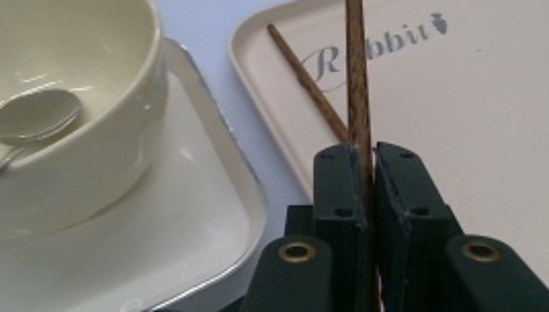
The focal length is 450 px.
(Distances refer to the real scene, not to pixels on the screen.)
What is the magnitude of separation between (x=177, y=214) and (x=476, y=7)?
21.5cm

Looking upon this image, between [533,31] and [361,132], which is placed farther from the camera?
[533,31]

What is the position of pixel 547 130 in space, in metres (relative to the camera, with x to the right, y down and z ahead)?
(0.133, -0.013, 0.204)

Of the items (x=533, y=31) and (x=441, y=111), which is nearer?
(x=441, y=111)

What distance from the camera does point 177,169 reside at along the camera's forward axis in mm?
210

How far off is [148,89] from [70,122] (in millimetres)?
71

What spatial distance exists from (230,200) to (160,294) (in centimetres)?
4.7

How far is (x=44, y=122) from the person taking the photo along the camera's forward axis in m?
0.210

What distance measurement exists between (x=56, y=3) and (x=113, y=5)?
3.0 centimetres

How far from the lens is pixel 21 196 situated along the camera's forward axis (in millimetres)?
142

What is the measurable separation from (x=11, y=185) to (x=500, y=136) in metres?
0.198

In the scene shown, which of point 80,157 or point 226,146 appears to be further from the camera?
point 226,146

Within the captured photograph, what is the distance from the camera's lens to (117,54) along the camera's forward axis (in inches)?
8.45

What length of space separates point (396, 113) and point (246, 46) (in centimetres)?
9.4

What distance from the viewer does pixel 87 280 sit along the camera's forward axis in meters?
0.181

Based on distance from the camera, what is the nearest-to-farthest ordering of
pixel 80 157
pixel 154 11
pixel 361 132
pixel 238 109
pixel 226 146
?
1. pixel 361 132
2. pixel 80 157
3. pixel 154 11
4. pixel 226 146
5. pixel 238 109

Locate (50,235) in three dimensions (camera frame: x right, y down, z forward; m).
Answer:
(-0.093, 0.033, 0.196)

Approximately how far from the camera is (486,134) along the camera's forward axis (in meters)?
0.205

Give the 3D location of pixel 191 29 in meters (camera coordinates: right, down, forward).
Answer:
(-0.049, -0.077, 0.276)

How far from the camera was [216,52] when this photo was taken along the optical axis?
0.261m

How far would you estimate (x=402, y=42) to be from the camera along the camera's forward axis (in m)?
0.251

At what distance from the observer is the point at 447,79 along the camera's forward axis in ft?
0.754

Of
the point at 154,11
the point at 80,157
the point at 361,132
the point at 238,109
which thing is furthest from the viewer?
the point at 238,109
